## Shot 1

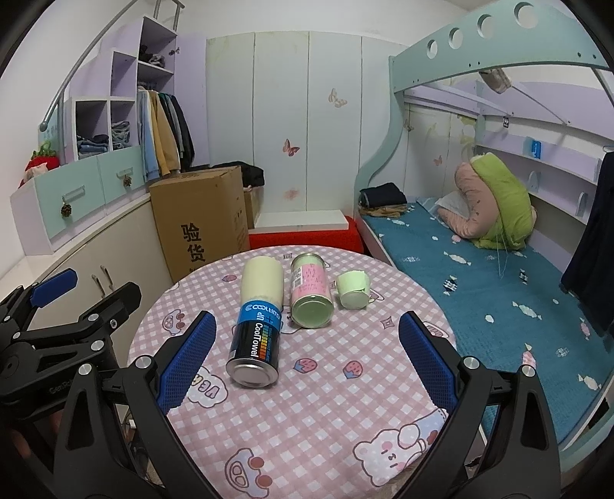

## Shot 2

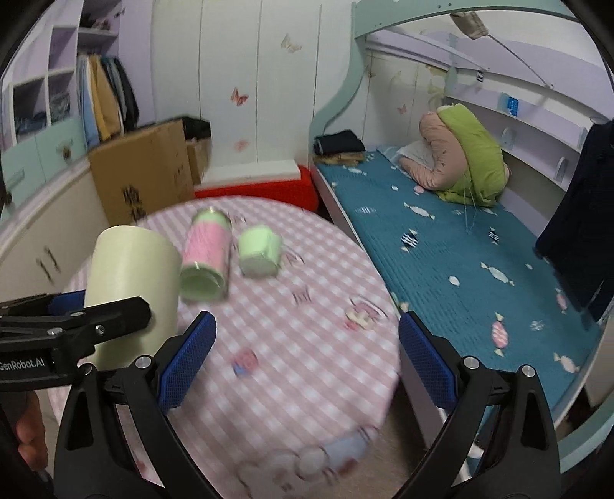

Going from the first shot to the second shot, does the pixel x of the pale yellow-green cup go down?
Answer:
yes
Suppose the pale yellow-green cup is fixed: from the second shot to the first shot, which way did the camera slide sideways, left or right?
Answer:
left
